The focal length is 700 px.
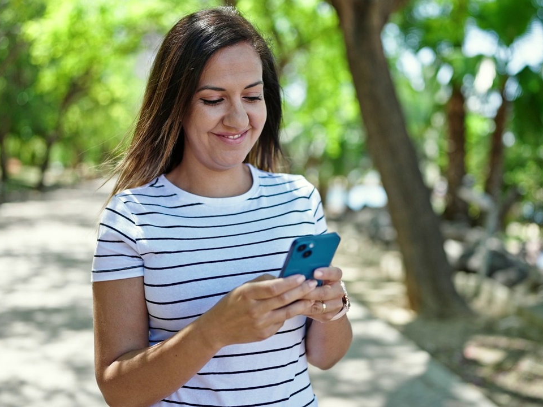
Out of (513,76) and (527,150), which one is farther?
(527,150)

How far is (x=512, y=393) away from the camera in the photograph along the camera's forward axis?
549 centimetres

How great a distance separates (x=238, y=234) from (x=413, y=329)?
19.2 ft

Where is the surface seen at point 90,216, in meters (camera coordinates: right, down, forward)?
(-4.96, 0.35, 19.07)

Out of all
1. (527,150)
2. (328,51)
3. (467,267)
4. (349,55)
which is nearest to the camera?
(349,55)

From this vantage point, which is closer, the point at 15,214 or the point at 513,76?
the point at 513,76

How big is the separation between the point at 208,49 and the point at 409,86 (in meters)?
20.5

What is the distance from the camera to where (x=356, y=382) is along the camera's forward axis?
5106 mm

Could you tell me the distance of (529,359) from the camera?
634 centimetres

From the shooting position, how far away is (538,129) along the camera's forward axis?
35.3 ft

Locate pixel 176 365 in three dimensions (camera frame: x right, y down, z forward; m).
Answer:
(-0.22, 0.37, 1.58)

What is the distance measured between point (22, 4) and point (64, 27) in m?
3.16

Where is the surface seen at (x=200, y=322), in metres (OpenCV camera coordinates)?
(-0.16, 0.26, 1.53)

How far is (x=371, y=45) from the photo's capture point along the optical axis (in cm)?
730

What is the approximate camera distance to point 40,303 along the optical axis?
765 centimetres

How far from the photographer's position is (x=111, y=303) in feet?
5.46

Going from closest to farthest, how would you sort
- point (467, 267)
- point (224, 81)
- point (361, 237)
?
point (224, 81) → point (467, 267) → point (361, 237)

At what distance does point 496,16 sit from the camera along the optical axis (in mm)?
10491

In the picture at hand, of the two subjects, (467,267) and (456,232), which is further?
(456,232)

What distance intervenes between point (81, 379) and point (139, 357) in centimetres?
368

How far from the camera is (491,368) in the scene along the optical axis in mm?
6123

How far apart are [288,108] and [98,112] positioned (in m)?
15.7

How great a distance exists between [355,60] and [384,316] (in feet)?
9.64
